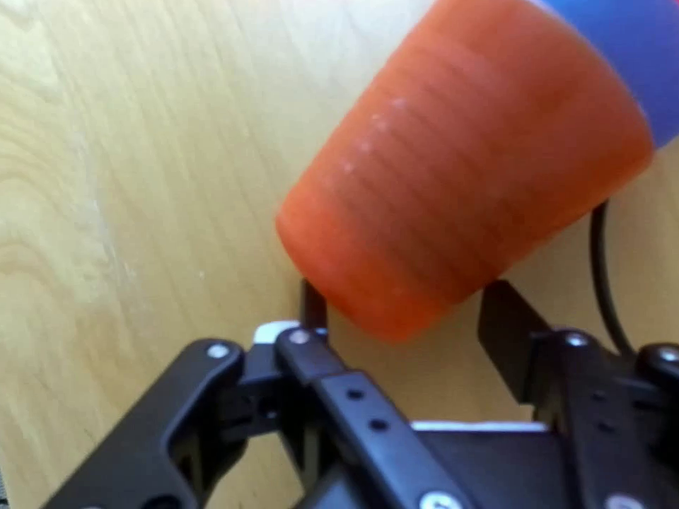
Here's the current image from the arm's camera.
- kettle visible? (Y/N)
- N
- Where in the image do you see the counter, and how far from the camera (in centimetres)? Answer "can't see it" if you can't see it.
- (86, 283), 19.7 cm
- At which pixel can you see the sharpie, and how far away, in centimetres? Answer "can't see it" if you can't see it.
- can't see it
